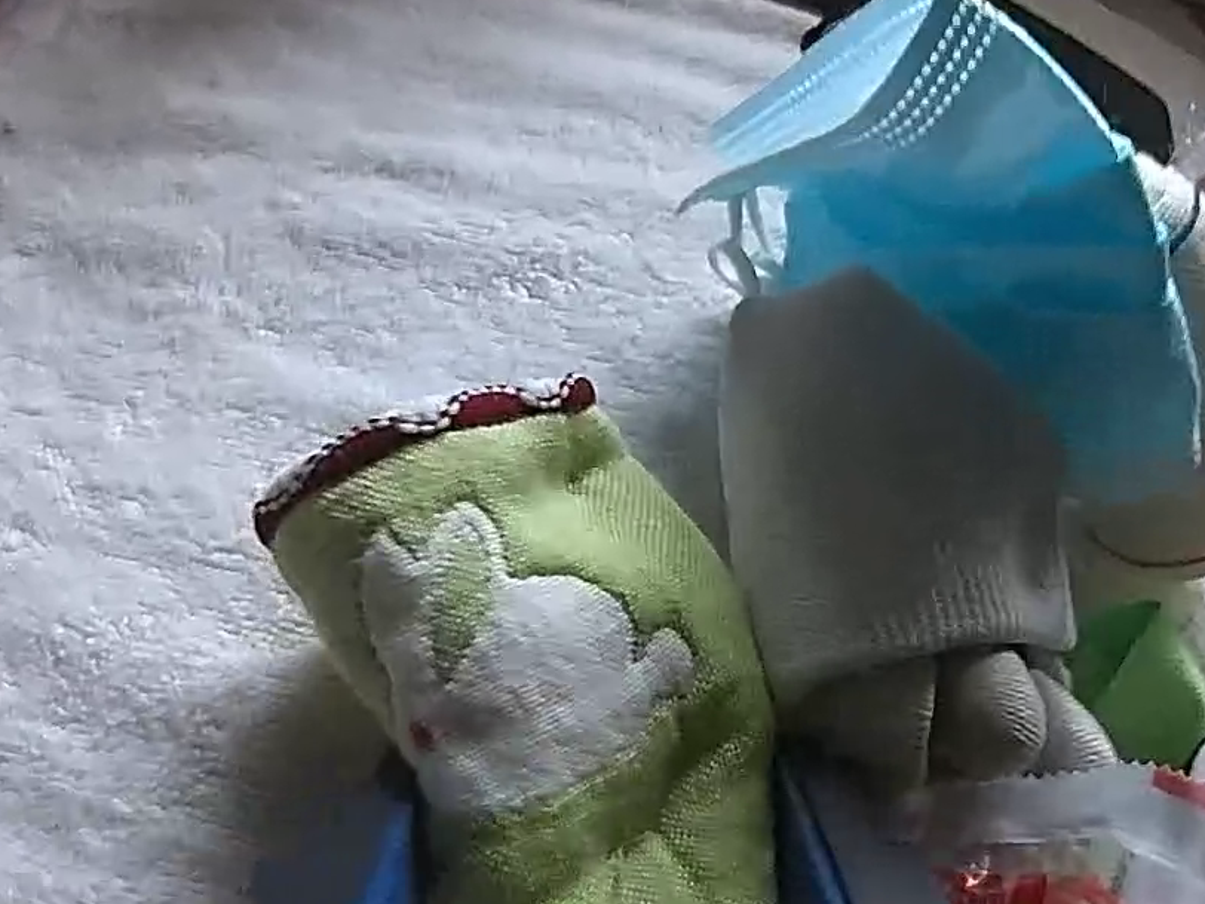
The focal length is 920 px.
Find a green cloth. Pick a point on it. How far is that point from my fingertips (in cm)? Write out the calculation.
Where the fingertips would meet: pixel (593, 767), depth ≈ 13.1 cm
Green cloth: pixel (536, 622), depth ≈ 10.4 cm
Forward = object depth - fingertip depth = 10.4 - 13.1 = -2.7 cm
Right of the fingertips ≈ -0.6 cm
Down from the fingertips ≈ -2.4 cm
Straight-line distance = √(forward² + right² + down²) = √((-2.7)² + (-0.6)² + (-2.4)²) = 3.7 cm
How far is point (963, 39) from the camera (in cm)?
9.5
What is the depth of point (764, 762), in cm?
11.4
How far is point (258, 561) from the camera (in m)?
0.143
